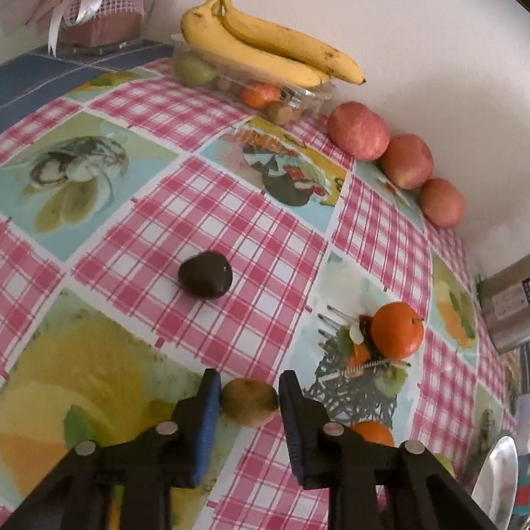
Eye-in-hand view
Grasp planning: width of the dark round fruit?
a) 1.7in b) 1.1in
b)
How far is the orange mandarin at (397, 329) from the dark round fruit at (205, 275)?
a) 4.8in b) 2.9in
a)
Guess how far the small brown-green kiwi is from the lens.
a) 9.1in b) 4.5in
b)
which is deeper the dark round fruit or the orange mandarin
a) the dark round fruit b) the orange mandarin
b)
